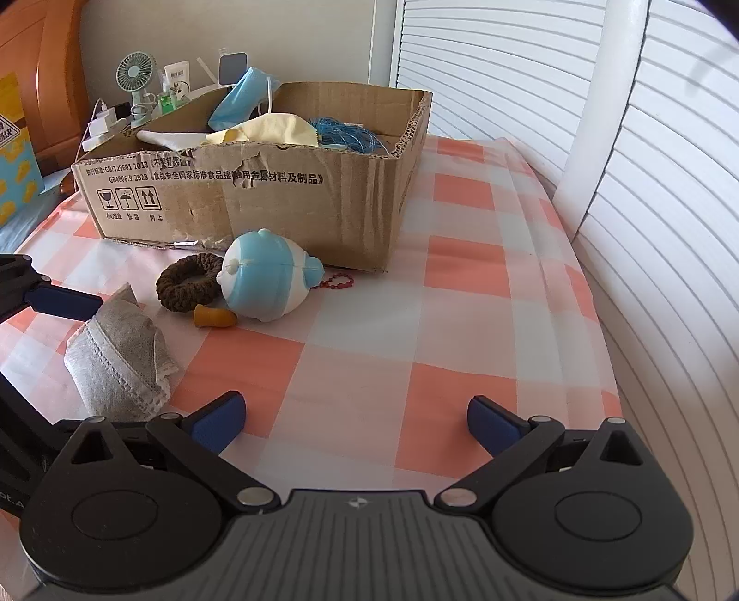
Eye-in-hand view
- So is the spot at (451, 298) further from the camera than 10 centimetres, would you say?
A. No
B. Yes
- B.
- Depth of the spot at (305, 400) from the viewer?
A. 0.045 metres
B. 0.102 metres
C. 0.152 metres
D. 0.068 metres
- C.
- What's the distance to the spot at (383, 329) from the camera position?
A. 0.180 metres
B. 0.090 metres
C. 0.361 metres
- A.
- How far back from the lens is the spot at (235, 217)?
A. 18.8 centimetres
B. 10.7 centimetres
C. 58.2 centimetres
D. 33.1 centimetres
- A.
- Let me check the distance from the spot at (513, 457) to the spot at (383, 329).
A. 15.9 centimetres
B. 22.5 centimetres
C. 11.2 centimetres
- C.
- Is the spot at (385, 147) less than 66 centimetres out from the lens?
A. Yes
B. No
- A.
